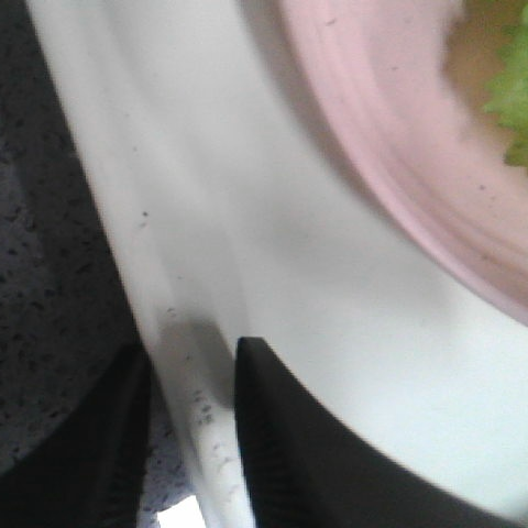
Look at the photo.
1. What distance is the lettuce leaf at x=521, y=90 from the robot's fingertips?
That's about 9.6 centimetres.
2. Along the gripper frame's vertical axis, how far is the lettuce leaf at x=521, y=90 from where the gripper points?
The gripper should go 5.9 centimetres up.
